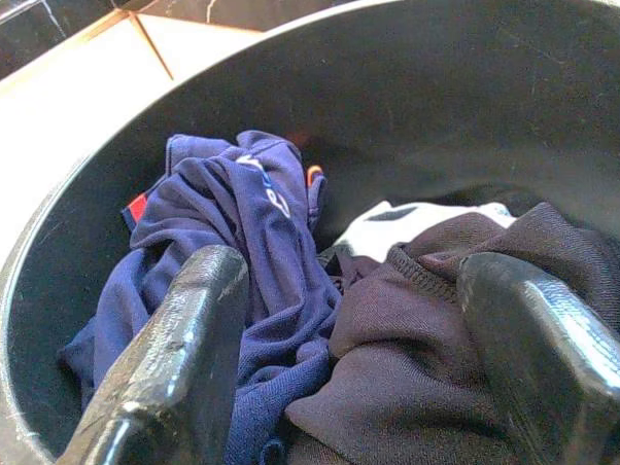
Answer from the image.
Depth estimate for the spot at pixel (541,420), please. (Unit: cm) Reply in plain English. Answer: The spot at pixel (541,420) is at a depth of 6.6 cm.
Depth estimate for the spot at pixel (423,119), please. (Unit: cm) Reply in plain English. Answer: The spot at pixel (423,119) is at a depth of 25.9 cm.
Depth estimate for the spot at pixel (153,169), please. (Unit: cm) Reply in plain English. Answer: The spot at pixel (153,169) is at a depth of 27.3 cm.
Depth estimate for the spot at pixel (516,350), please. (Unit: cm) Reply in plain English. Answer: The spot at pixel (516,350) is at a depth of 7.4 cm.
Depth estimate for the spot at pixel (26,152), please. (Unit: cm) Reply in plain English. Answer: The spot at pixel (26,152) is at a depth of 74.1 cm.
